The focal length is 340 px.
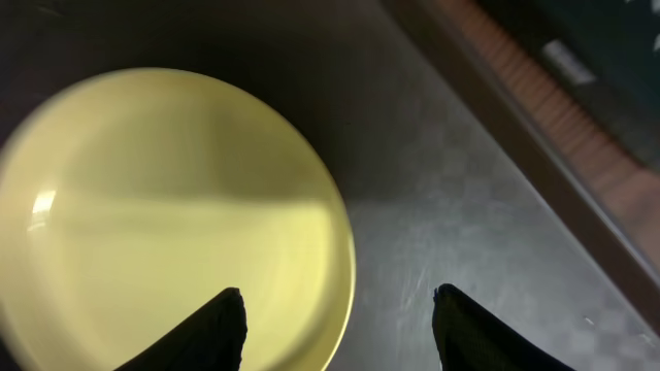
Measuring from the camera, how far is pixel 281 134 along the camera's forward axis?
0.539 feet

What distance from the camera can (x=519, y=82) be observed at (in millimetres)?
155

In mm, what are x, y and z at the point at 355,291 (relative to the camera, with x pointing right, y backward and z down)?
(12, -173, 54)

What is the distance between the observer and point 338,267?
0.170 m

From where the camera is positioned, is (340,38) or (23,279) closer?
(340,38)

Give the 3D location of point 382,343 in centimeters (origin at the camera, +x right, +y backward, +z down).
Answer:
(2.6, -17.5, 8.3)

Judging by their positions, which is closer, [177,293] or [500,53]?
[500,53]

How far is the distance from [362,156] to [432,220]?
0.047m

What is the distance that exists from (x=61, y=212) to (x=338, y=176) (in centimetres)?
14.9

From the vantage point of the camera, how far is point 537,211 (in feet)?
0.529

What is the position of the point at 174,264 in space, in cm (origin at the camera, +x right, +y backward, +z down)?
(-8.3, -17.7, 4.1)

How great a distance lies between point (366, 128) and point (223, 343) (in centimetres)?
11.4

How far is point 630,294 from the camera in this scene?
0.162 metres

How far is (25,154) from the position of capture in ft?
0.552

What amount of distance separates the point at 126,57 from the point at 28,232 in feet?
0.351

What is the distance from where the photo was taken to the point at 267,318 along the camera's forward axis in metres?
0.176

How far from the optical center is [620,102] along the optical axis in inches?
5.99

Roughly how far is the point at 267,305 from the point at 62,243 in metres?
0.117

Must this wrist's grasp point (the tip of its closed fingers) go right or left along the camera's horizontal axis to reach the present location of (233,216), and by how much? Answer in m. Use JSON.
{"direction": "left", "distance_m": 0.050}

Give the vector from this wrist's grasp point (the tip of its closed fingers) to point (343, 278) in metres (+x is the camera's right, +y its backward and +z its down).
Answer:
(0.007, -0.075, 0.013)

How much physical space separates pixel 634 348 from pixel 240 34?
249mm

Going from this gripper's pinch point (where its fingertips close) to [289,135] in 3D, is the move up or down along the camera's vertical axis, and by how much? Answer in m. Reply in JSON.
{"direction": "up", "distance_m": 0.059}

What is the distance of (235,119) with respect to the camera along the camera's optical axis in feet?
0.543

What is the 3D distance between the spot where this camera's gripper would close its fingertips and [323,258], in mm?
76
